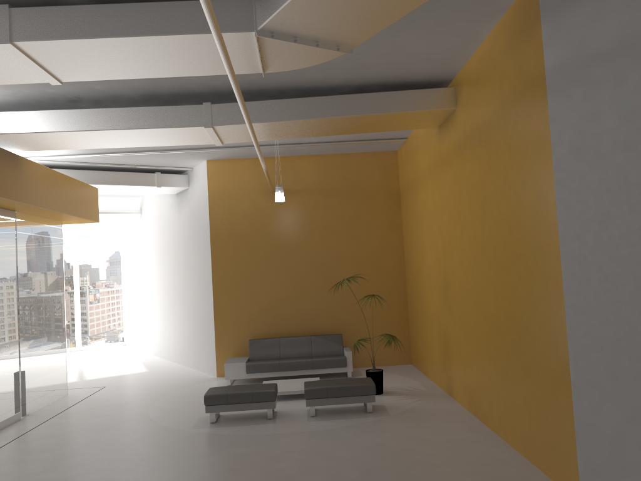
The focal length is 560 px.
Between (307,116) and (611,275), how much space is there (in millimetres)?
4323

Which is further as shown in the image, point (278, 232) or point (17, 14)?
point (278, 232)

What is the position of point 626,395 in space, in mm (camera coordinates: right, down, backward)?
(2331, 1178, -4223)

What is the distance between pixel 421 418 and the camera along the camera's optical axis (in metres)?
7.43

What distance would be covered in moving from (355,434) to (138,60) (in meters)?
4.90

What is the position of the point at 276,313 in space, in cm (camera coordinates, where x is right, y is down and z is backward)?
(-91, 151, -1151)

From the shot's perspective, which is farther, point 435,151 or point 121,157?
point 121,157

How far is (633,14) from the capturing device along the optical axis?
13.5 feet

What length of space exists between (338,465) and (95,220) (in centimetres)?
752

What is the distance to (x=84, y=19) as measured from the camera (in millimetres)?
4699

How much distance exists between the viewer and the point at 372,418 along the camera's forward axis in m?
7.57

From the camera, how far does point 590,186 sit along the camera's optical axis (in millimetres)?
4437

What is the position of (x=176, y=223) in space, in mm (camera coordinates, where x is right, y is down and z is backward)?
(-3469, -416, -13404)

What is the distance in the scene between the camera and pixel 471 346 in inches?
289

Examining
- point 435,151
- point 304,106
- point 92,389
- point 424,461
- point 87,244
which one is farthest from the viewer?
point 87,244

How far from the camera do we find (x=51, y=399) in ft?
32.1

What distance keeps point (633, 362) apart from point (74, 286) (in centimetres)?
1676

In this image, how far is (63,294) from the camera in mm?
10509

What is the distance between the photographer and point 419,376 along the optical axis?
10.3 meters

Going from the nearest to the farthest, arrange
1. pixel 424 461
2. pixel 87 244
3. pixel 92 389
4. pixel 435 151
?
1. pixel 424 461
2. pixel 435 151
3. pixel 92 389
4. pixel 87 244

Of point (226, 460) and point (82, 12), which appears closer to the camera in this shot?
point (82, 12)

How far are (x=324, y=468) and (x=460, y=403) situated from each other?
3029 mm

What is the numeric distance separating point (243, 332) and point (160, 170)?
411 cm
